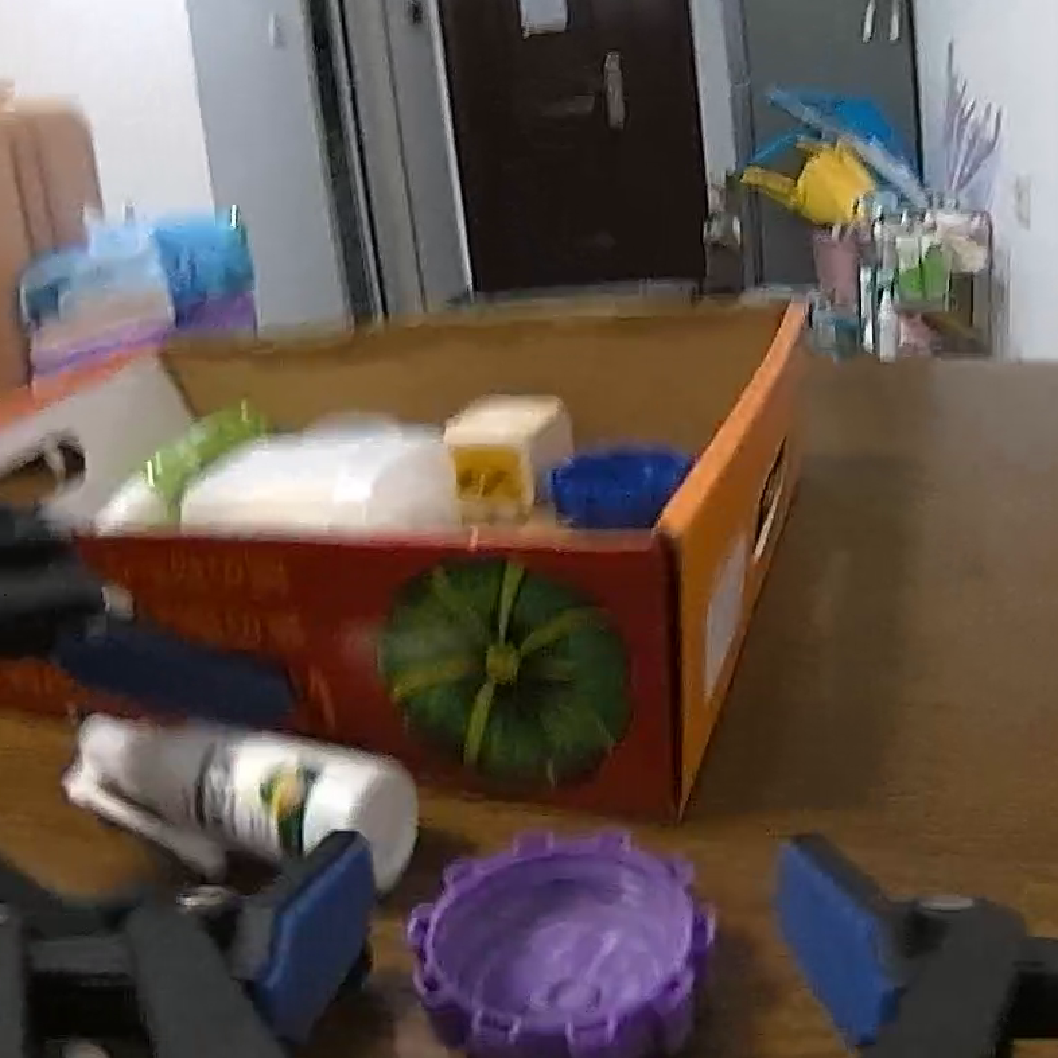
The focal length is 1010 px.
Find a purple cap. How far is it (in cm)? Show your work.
Position in the image: (563, 953)
Edge pixels: (415, 962), (706, 962)
Size in pixels = 706 − 415 = 291 px
True size ≈ 5.1 cm
Depth = focal length × true size ÷ size in pixels = 1010 × 5.1 ÷ 291 = 17.7 cm
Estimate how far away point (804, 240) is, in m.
2.764
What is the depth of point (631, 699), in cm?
20.7
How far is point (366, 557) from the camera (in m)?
0.208
